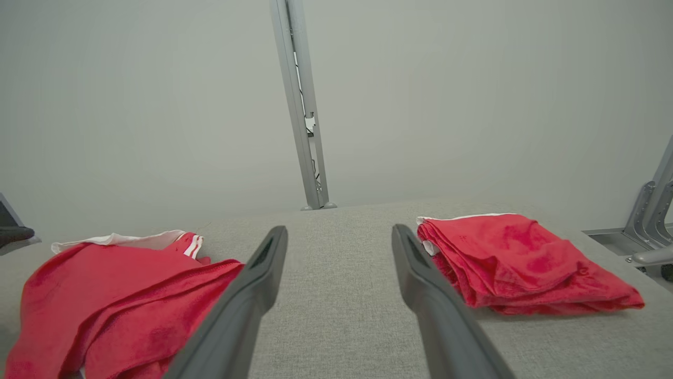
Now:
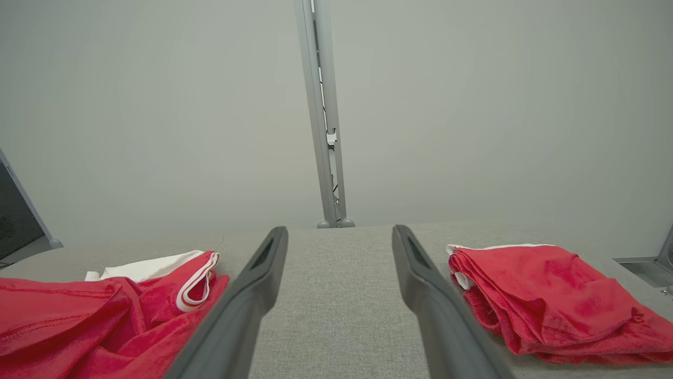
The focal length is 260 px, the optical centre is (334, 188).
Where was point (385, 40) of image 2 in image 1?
[359, 23]
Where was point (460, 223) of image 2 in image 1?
[433, 199]
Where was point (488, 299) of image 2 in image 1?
[449, 260]
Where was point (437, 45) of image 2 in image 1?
[410, 27]
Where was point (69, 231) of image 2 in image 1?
[48, 228]
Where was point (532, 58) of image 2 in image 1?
[502, 38]
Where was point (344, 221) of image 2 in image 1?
[327, 205]
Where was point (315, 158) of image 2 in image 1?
[295, 144]
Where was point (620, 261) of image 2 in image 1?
[589, 233]
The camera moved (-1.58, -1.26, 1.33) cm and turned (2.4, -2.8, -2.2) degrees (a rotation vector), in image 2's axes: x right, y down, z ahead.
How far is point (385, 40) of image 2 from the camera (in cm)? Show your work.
Match in image 1: (359, 23)
Lens distortion: small
Without the rotation = (359, 23) rotated by (-2.4, 2.8, 2.2) degrees = (377, 38)
Shift in x = 377 - 385 = -8 px, too small to triangulate
Estimated depth ~ 58.5 cm
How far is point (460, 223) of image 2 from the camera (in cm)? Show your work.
Match in image 1: (433, 199)
Lens distortion: small
Without the rotation = (433, 199) rotated by (-2.4, 2.8, 2.2) degrees = (447, 214)
Shift in x = 447 - 460 = -13 px
Pixels from centre = 447 - 334 = 113 px
Depth = (focal length * move right - pixels from centre * move ahead) / shift = (260 * (-1.58) - 113 * 1.33) / (-13) = (-410.8 - 150.29) / (-13) = -561.09 / (-13) = 43.2 cm
